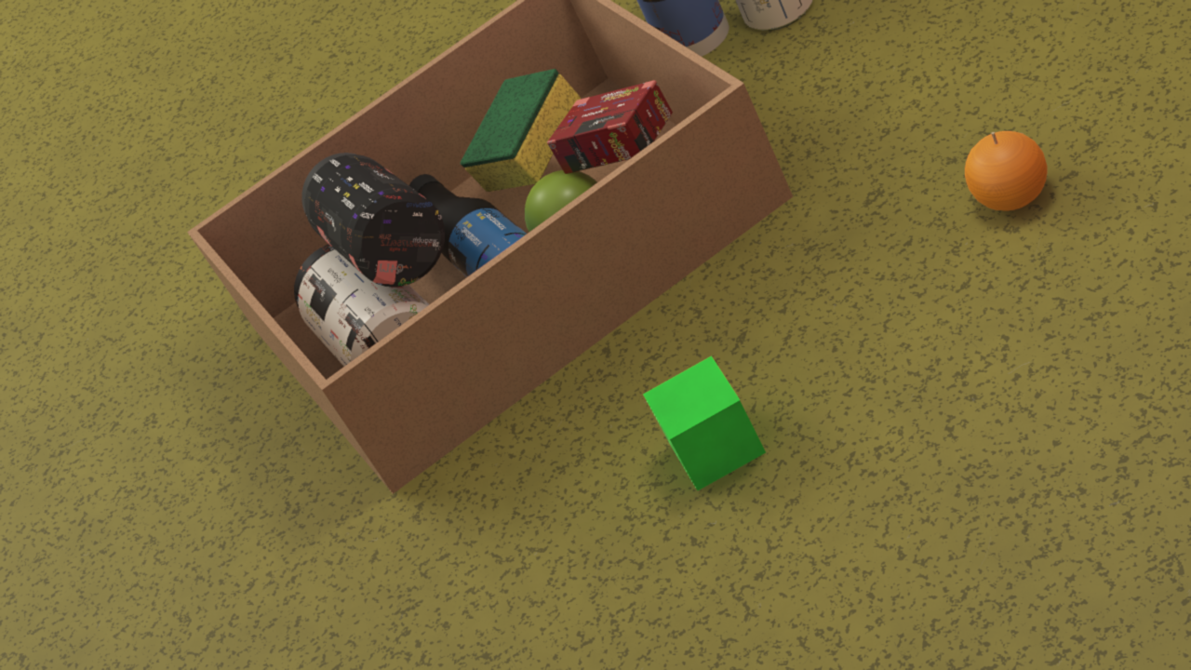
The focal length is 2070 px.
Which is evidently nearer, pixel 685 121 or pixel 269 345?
pixel 685 121

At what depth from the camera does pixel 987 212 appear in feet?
5.148

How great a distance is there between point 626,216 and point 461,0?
1.925 feet

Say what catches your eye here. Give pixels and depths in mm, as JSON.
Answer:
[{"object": "cube", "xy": [704, 422], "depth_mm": 1446}, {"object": "sponge", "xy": [518, 130], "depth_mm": 1708}]

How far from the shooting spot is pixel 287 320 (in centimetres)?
181.9

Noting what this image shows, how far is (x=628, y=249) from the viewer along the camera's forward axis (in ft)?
5.296

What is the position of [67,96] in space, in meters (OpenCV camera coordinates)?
(-0.584, -0.264, 2.293)

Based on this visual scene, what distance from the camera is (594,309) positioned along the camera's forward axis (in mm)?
1623

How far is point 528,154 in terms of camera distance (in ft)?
5.596

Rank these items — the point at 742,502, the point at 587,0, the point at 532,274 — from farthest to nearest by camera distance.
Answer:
the point at 587,0 → the point at 532,274 → the point at 742,502

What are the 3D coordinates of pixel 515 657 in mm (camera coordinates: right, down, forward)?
(-56, 223, 1433)

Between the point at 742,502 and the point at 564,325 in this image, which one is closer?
the point at 742,502

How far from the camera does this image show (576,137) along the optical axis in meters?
1.662

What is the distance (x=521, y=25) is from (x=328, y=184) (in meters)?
0.266

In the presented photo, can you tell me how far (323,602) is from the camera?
5.079ft

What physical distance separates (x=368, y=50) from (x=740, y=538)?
2.841 feet

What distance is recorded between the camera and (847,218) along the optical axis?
1628 millimetres

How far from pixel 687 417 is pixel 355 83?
75.4 cm
